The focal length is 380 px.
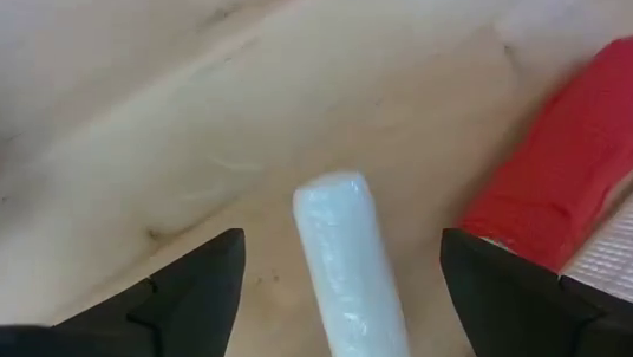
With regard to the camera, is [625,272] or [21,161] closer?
[21,161]

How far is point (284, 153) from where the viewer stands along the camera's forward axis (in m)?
0.137

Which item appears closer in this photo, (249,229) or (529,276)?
(529,276)

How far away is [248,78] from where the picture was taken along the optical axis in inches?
5.20

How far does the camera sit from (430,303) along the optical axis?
0.157m

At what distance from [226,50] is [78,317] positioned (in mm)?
95

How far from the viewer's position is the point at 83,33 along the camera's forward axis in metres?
0.118

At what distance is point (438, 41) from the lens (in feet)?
0.492

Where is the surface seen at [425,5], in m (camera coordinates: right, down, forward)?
(0.042, -0.066, 0.148)

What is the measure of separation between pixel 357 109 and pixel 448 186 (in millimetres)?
49

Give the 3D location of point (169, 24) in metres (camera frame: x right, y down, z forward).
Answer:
(-0.047, -0.050, 0.124)

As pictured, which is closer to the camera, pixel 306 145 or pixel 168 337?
pixel 168 337

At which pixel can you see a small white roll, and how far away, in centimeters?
[352, 283], 12.3 centimeters

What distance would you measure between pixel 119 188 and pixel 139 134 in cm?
1.9

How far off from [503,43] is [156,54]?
5.26 inches

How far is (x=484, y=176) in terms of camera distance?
160 mm

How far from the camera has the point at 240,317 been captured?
0.449 feet

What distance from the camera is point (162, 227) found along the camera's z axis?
0.419ft
